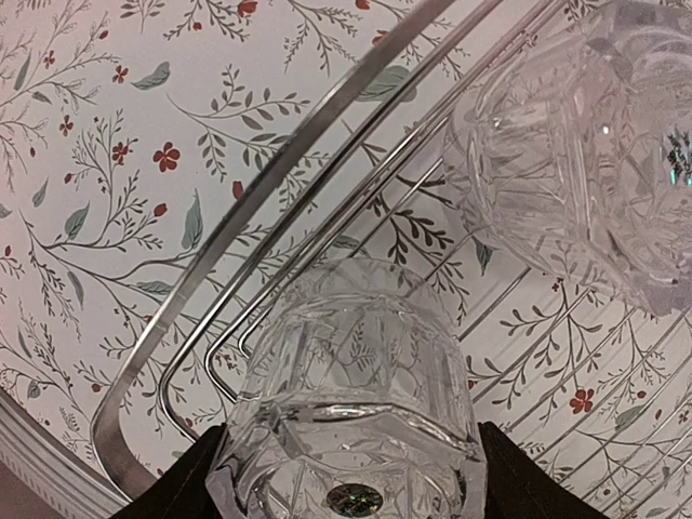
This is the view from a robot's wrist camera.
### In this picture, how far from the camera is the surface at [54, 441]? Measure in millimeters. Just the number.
235

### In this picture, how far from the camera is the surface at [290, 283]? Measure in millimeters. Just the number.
184

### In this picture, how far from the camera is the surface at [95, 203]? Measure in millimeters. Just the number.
189

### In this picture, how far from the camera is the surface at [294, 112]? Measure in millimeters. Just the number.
170

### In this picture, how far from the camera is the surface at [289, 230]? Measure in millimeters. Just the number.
179

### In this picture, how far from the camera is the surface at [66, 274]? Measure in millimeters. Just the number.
201

